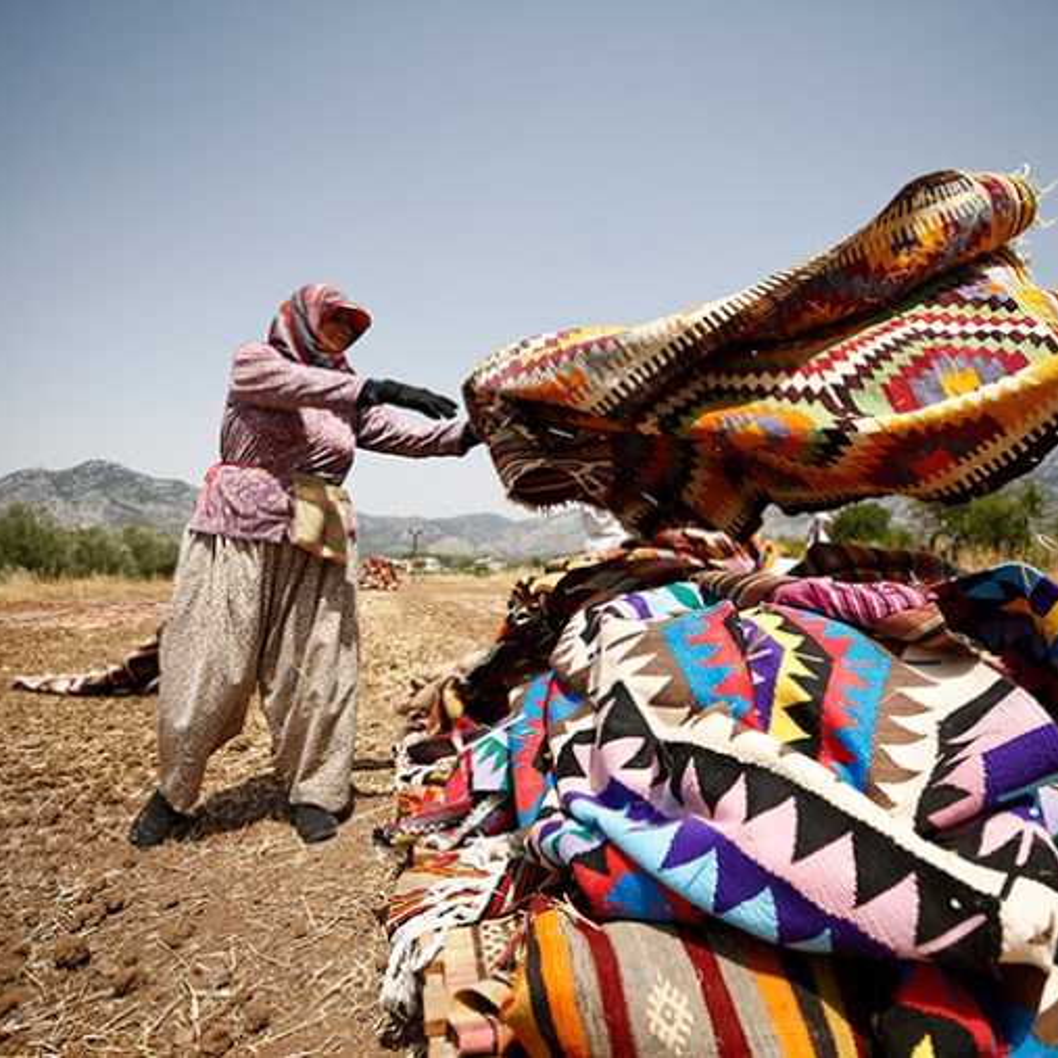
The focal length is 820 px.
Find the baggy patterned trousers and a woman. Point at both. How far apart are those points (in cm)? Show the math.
Baggy patterned trousers: pixel (263, 654), depth: about 248.5 cm
Woman: pixel (280, 564), depth: about 247.5 cm
Offset across the image: about 27.6 cm
Depth offset = 248.5 - 247.5 = 1.0 cm
Total distance = sqrt(offset across the image^2 + depth offset^2) = sqrt(27.6^2 + 1.0^2) = 27.6 cm
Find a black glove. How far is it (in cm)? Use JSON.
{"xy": [407, 397], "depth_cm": 226.0}
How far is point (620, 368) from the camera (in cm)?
150.5
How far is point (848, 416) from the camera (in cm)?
142.3
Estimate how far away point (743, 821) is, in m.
1.13
